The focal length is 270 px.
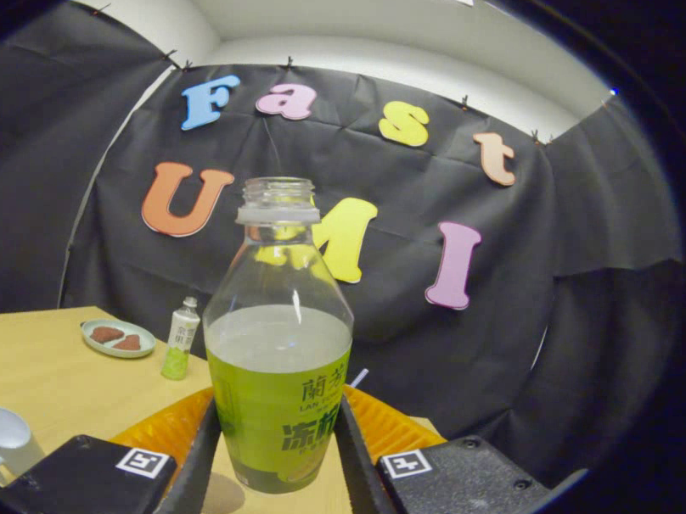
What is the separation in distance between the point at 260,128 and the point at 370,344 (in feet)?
2.823

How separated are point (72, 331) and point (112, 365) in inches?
8.21

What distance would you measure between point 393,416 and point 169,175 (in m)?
0.990

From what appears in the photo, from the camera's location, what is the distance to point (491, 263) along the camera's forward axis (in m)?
0.771

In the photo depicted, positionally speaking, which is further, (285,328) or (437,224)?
(437,224)

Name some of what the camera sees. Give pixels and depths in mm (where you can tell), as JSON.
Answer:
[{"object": "table", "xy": [29, 376]}, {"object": "small bottle", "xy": [180, 339], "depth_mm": 473}, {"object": "cup", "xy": [5, 436]}]

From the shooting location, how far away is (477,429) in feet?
2.140

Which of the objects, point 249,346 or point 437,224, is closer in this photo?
point 249,346

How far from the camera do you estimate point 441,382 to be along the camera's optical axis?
2.311 ft

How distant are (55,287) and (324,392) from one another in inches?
47.85

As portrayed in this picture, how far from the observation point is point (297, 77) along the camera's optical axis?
85.8 cm

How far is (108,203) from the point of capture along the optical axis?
0.715m

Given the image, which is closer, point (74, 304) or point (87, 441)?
point (87, 441)

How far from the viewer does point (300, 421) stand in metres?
0.092

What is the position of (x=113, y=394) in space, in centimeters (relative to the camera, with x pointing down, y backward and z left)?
(28.6, -29.7, 40.0)

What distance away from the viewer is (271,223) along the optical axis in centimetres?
10.1

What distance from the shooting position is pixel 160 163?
30.52 inches

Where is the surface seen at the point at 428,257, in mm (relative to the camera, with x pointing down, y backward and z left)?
(-3, -770, -250)
